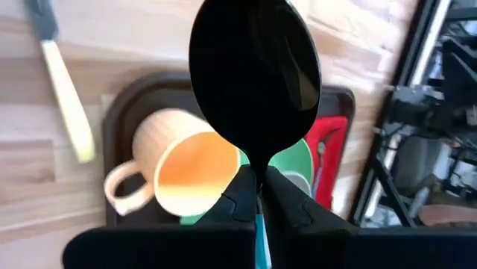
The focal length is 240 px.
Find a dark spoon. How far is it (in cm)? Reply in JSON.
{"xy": [255, 71], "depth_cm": 8.9}
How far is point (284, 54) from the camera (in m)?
0.087
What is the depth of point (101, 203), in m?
0.269
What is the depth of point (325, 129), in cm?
45.9
